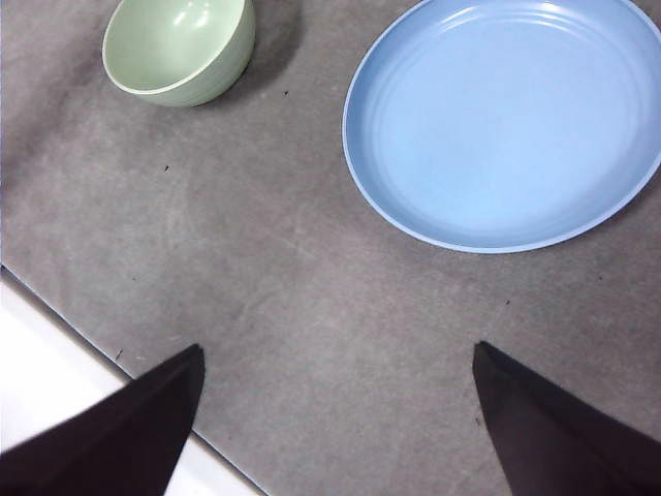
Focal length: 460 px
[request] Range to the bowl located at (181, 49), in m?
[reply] 0.442 m
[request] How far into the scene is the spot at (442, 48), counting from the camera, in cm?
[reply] 34.0 cm
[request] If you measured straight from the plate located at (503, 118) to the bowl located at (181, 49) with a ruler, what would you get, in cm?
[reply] 30.6 cm
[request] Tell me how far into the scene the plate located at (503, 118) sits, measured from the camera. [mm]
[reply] 312 mm
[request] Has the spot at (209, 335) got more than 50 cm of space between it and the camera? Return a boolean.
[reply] False
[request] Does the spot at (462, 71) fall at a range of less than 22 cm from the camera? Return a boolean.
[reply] False
